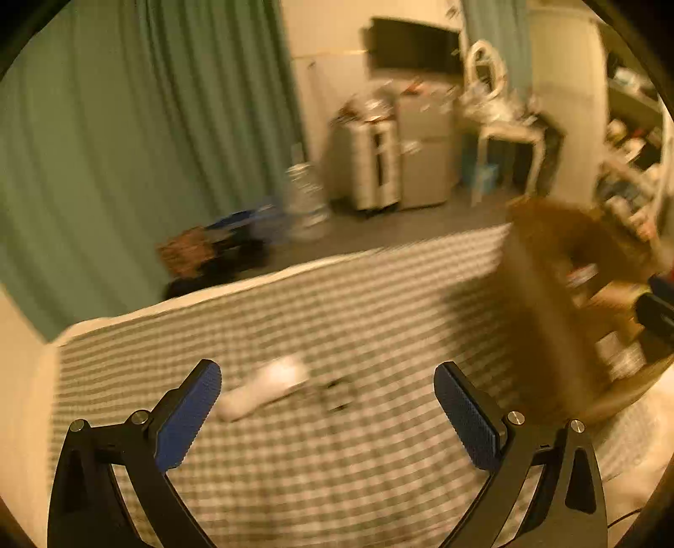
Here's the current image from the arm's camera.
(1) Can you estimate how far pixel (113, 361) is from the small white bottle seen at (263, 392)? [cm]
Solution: around 31.1 centimetres
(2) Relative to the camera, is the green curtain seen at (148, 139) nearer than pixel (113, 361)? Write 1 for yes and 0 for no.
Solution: 0
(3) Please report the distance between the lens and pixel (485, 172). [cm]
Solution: around 157.6 centimetres
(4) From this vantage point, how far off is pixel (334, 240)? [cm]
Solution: around 151.7 centimetres
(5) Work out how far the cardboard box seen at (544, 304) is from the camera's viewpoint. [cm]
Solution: around 23.4 centimetres
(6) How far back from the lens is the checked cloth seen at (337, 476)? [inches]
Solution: around 8.7 inches
